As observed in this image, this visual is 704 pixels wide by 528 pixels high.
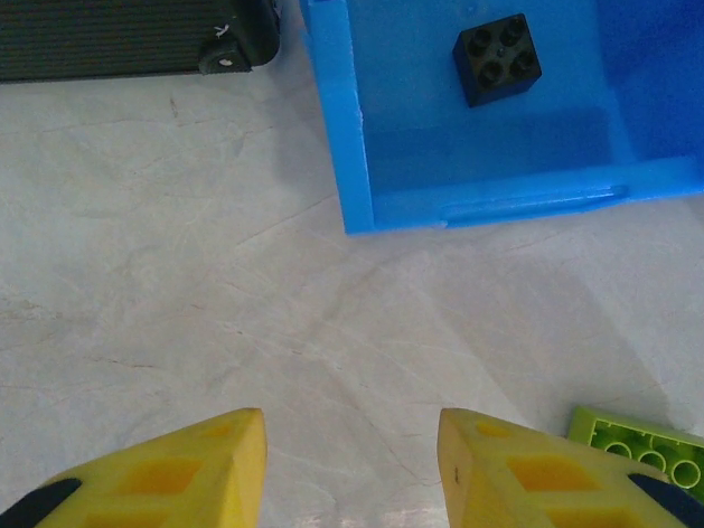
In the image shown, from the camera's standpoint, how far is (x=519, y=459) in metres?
0.070

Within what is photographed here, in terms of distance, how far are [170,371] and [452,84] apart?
21.3 cm

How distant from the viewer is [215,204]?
0.767 ft

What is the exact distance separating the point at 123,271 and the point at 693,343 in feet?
0.988

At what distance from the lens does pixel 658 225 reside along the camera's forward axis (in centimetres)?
22.6

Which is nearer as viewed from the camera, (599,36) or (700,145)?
(700,145)

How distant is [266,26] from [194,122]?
0.229 ft

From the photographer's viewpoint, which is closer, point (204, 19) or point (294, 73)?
point (204, 19)

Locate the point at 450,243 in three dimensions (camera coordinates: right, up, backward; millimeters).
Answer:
(51, 11, -229)

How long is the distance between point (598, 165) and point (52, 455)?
328 millimetres

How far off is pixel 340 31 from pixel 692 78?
0.144 meters

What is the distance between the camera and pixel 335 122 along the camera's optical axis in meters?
0.131

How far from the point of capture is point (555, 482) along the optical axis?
0.233 feet

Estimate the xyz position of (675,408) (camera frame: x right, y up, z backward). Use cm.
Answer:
(16.6, -7.4, -22.5)

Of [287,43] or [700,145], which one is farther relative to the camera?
[287,43]

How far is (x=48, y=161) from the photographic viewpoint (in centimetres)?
23.7

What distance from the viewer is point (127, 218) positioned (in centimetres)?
23.5

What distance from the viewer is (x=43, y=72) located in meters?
0.212

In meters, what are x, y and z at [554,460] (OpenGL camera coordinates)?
(0.032, -0.031, -0.070)

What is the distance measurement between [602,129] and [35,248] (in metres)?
0.308

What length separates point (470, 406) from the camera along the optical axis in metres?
0.228
